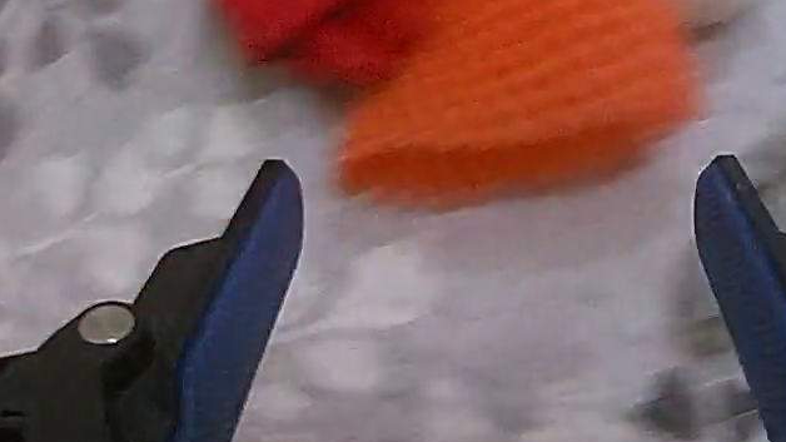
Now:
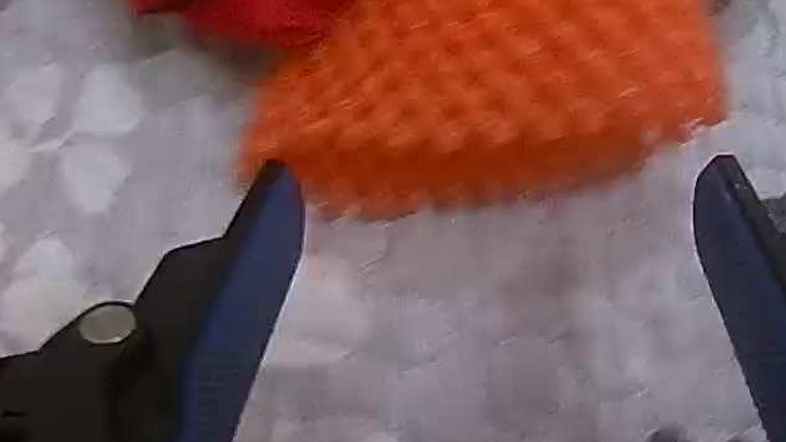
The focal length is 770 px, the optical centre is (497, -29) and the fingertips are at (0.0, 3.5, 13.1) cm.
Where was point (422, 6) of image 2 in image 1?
[467, 44]
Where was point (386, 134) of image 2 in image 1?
[444, 144]
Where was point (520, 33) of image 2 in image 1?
[544, 60]
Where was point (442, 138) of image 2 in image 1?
[483, 143]
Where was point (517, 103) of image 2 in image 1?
[538, 113]
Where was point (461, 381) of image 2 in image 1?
[505, 334]
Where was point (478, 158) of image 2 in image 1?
[516, 159]
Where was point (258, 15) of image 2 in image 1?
[342, 60]
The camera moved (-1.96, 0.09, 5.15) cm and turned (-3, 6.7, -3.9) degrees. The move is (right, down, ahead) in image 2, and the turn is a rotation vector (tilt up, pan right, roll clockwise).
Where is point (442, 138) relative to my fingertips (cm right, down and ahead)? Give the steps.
Match in image 1: (483, 143)
Lens distortion: small
With the camera's turn undone = (483, 143) rotated by (3, -6.7, 3.9) degrees = (383, 98)
Shift in x = 383 − 442 = -59 px
Pixels from centre = 383 − 497 = -114 px
Depth = (focal length × move right − pixels from centre × move ahead) ÷ shift = (770 × (-1.96) − (-114) × 5.15) ÷ (-59) = (-1509.2 − (-587.1)) ÷ (-59) = -922.1 ÷ (-59) = 15.6 cm
Right of the camera = (x − centre x) × depth ÷ focal length = (442 − 497) × 15.6 ÷ 770 = -1.1 cm
Down from the camera = (y − centre y) × depth ÷ focal length = (138 − (-29)) × 15.6 ÷ 770 = 3.4 cm
From the fingertips = (right, down, depth) − fingertips = (-1.1, 3.4, 15.6) − (0.0, 3.5, 13.1) = (-1.1, -0.1, 2.5) cm
Would the fingertips close on that exact spot? no
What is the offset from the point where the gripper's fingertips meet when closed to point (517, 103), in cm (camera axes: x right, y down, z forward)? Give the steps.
Match in image 1: (538, 113)
Lens distortion: small
With the camera's turn undone = (538, 113) rotated by (3, -6.7, 3.9) degrees = (440, 71)
Shift in x = 440 − 517 = -77 px
Pixels from centre = 440 − 497 = -57 px
Depth = (focal length × move right − pixels from centre × move ahead) ÷ shift = (770 × (-1.96) − (-57) × 5.15) ÷ (-77) = (-1509.2 − (-293.55)) ÷ (-77) = -1215.65 ÷ (-77) = 15.8 cm
Right of the camera = (x − centre x) × depth ÷ focal length = (517 − 497) × 15.8 ÷ 770 = 0.4 cm
Down from the camera = (y − centre y) × depth ÷ focal length = (103 − (-29)) × 15.8 ÷ 770 = 2.7 cm
From the fingertips = (right, down, depth) − fingertips = (0.4, 2.7, 15.8) − (0.0, 3.5, 13.1) = (0.4, -0.8, 2.7) cm
Would the fingertips close on that exact spot? no
